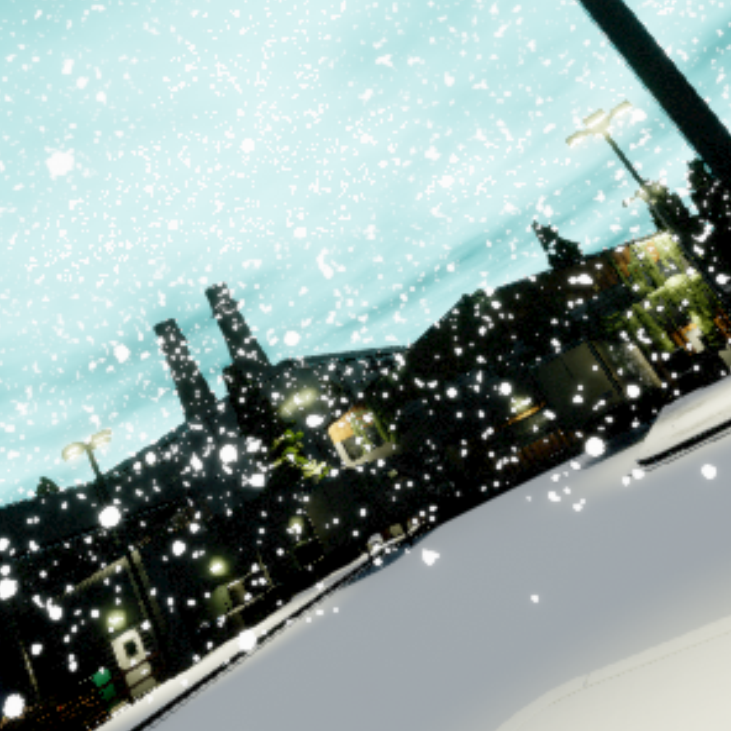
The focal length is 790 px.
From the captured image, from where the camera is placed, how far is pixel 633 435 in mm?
35662

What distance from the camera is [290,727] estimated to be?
1586 centimetres

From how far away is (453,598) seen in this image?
20043 mm

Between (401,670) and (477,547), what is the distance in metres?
11.5

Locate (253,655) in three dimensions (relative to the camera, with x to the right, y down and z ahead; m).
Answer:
(-4.11, 9.65, 29.80)

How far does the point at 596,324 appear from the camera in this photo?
155 ft

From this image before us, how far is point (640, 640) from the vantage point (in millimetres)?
10596

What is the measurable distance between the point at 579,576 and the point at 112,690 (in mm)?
25862

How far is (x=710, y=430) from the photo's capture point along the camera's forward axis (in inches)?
910

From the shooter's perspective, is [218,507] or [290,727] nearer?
[290,727]

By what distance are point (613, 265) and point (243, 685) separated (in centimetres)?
3174

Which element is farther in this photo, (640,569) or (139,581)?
(139,581)

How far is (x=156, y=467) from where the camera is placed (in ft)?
166

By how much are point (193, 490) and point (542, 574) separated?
38.2m

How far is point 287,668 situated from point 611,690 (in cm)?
1566

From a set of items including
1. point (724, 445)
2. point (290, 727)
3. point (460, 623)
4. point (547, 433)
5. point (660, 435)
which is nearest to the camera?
point (290, 727)

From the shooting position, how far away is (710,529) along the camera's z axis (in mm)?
13997

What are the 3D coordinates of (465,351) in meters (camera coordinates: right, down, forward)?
(5.86, -1.28, 50.02)

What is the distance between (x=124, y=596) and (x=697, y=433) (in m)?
23.8

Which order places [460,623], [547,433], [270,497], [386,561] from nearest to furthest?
1. [460,623]
2. [386,561]
3. [270,497]
4. [547,433]

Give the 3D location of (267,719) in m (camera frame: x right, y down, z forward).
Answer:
(-2.10, 6.86, 17.59)

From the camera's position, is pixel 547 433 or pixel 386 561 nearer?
pixel 386 561

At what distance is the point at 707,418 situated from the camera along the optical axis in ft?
84.0
